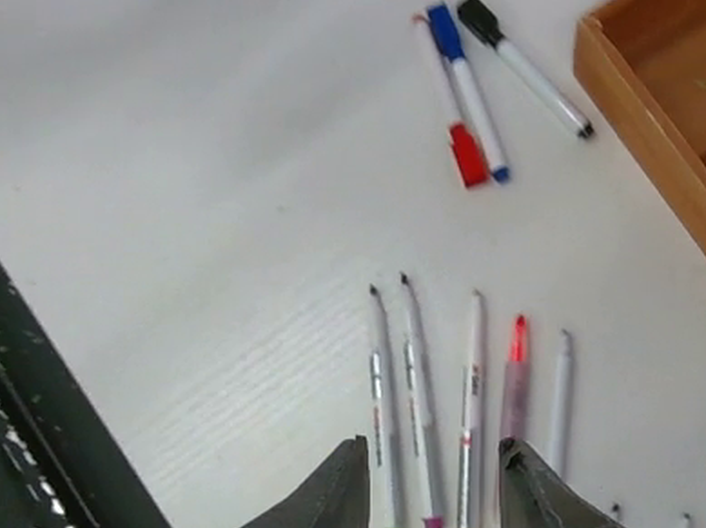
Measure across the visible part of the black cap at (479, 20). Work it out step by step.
True span ≈ 3.1 cm
Endpoints: (461, 2), (500, 41)
Span in pixels = √((500 - 461)² + (41 - 2)²) = 55 px
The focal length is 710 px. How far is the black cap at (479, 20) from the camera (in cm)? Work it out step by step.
Depth = focal length × true span / span in pixels = 710 × 3.1 / 55 = 40.0 cm
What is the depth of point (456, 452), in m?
0.36
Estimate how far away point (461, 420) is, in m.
0.36
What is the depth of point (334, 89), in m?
0.40
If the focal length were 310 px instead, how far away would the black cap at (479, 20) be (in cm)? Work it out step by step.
Depth = focal length × true span / span in pixels = 310 × 3.1 / 55 = 17.5 cm
